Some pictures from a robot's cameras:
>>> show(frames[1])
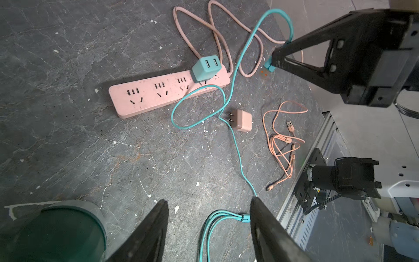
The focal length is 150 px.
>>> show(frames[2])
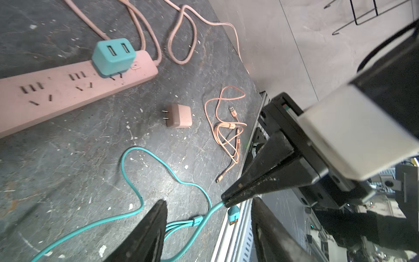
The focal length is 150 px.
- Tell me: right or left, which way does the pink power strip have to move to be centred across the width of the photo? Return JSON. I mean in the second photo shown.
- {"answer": "right"}
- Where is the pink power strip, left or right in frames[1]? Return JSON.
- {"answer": "left"}
